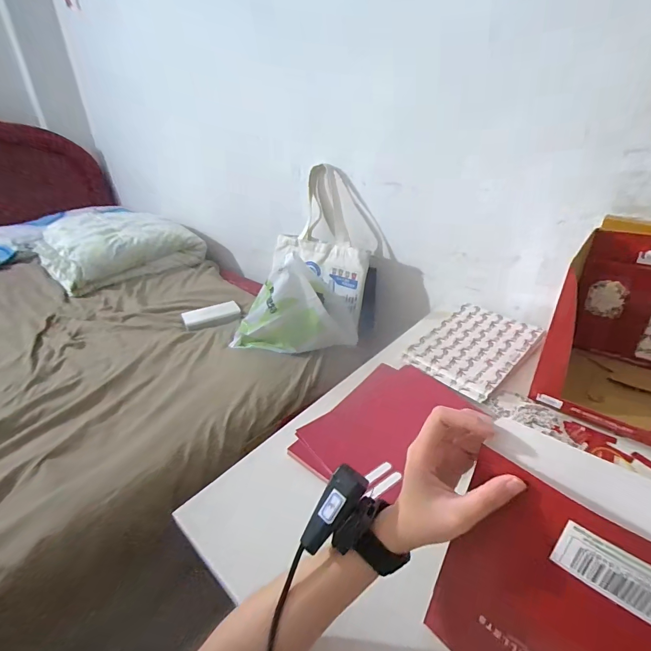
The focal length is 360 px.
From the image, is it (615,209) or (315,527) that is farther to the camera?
(615,209)

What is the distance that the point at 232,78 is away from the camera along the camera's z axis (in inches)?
58.37

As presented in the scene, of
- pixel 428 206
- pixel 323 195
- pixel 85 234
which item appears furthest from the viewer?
pixel 85 234

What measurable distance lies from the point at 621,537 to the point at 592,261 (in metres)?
0.593

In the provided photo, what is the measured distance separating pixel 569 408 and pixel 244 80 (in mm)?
1634

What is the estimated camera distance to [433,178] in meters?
0.867

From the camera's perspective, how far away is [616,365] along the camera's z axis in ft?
2.161

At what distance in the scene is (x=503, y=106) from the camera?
711mm

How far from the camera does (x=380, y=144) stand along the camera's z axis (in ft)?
3.042

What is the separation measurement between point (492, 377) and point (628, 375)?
0.756 feet

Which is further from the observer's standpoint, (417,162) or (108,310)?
(108,310)

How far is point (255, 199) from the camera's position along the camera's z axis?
162.6 centimetres

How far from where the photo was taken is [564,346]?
0.549 m

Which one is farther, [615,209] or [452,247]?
[452,247]

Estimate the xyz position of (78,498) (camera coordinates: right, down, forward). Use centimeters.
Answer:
(-41.0, 28.8, 60.2)

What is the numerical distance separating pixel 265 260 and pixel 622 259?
4.485 feet

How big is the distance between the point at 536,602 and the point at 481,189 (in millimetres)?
771

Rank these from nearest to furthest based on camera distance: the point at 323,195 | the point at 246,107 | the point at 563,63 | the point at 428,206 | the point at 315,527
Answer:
the point at 315,527 < the point at 563,63 < the point at 428,206 < the point at 323,195 < the point at 246,107

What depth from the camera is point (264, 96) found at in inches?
60.49

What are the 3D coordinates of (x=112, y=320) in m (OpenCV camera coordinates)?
(-0.670, -0.016, 1.140)

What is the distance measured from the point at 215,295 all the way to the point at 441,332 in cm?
76.0

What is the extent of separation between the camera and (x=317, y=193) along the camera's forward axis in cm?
109.0

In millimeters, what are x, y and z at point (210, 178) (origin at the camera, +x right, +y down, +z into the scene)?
(-465, -594, 1464)
